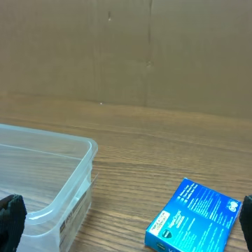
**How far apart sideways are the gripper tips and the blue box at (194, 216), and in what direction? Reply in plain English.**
Laterally, the blue box at (194, 216) lies away from the gripper tips by 7.9 cm to the right.

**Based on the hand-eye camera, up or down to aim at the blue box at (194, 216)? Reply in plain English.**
In the camera picture, the vertical way to aim at the blue box at (194, 216) is down.

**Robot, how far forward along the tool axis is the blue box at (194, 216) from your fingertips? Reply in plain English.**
Along where the gripper points, the separation between its tips and the blue box at (194, 216) is 13.4 cm.

